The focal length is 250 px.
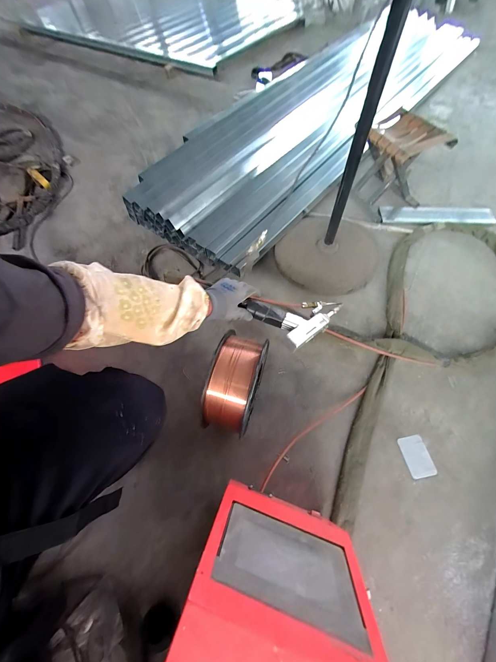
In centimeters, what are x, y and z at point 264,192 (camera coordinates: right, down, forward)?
(7.0, -60.6, 109.8)

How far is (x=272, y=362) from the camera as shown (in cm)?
81.9

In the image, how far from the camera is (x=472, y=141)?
1.393 metres

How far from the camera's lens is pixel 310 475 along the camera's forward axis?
68.1cm

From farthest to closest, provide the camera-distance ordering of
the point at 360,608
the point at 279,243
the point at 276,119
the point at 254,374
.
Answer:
the point at 276,119 → the point at 279,243 → the point at 254,374 → the point at 360,608

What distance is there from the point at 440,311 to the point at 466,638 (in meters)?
0.827

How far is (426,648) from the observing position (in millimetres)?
522

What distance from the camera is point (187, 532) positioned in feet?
2.082

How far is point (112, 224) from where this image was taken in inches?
48.93

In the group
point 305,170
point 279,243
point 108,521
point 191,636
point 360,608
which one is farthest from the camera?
point 305,170

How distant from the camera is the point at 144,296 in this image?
417 millimetres

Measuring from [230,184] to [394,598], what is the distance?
4.598ft

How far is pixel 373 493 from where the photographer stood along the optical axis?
0.651 metres

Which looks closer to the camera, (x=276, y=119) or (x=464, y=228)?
(x=464, y=228)

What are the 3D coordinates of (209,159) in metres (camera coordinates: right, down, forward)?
(-0.170, -0.753, 1.100)

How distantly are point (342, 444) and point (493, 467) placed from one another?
40.6 centimetres

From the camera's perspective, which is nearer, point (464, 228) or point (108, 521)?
point (108, 521)

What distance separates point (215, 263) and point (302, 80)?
1403 mm

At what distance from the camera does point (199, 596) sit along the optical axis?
1.014 ft

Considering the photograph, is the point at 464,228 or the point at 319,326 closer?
the point at 319,326

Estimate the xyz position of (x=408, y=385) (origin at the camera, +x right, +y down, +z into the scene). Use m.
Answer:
(0.494, 0.166, 0.779)

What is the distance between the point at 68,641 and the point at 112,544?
16.8 centimetres

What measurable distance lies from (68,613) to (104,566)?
96 mm
